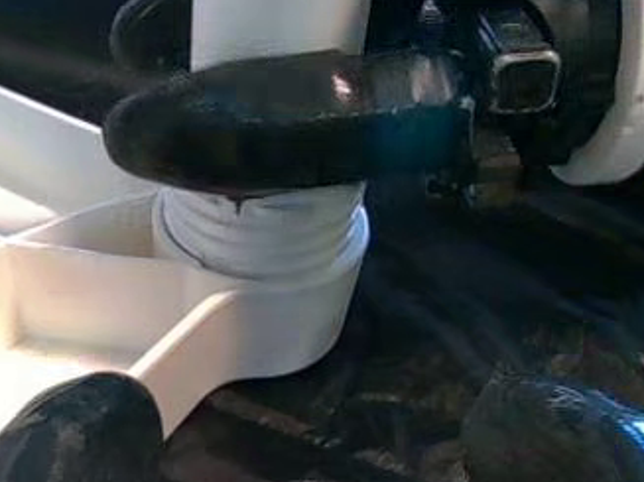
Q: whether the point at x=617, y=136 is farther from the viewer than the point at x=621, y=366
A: no
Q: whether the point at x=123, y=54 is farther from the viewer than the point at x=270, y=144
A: yes
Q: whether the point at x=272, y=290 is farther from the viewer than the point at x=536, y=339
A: no
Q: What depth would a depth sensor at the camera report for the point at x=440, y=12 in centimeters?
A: 18.9 centimetres.
